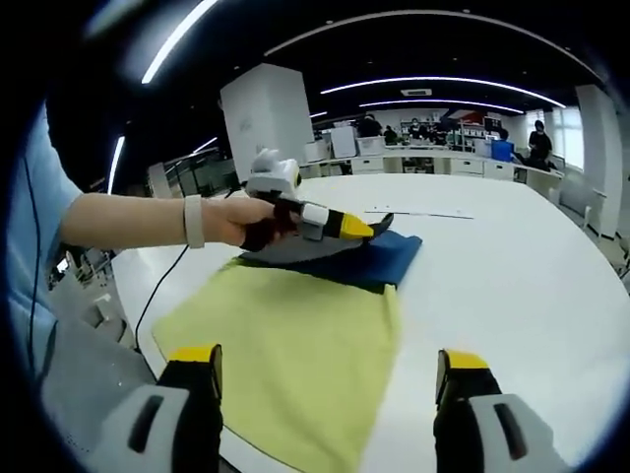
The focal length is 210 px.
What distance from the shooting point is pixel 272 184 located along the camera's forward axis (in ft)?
0.831

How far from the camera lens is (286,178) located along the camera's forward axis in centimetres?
25.7

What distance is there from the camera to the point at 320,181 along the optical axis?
1.026 meters

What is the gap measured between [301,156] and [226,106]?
5.279 feet

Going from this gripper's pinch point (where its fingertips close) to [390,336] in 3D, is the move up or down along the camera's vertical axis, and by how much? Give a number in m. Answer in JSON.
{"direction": "down", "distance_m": 0.031}

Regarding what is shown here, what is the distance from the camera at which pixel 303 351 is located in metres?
0.203

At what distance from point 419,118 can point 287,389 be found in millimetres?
6382

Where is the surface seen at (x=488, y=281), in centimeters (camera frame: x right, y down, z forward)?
(22.8, 4.0, 22.6)

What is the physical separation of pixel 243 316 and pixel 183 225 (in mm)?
148

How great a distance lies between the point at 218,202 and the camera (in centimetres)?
22.2

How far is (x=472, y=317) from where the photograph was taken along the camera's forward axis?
0.184 m

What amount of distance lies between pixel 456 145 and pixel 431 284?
588.8 cm

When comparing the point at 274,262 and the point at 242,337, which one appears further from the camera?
the point at 274,262

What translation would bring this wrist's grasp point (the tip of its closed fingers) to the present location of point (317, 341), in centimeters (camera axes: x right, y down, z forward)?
(-2.1, 4.1, 8.3)

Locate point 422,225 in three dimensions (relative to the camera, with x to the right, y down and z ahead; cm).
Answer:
(21.1, -6.0, 42.0)

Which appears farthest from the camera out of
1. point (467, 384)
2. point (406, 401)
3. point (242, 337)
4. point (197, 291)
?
point (197, 291)

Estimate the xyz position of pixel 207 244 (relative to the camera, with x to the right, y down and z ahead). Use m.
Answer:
(-0.369, -0.024, 0.567)

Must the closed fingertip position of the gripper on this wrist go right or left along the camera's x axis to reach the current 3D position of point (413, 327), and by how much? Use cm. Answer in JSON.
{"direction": "right", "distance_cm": 8.3}

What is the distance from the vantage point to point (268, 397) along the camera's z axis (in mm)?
161

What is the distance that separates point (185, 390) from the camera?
0.174 ft

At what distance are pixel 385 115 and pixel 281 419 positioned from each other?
641.4 cm

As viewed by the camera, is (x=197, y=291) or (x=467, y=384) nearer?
(x=467, y=384)

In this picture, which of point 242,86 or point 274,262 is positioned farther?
point 242,86

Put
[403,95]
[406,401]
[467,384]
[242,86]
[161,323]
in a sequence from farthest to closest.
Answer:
1. [403,95]
2. [242,86]
3. [161,323]
4. [406,401]
5. [467,384]

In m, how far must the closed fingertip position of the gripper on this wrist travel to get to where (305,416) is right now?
0.093

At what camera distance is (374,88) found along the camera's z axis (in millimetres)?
4088

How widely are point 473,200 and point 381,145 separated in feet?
6.483
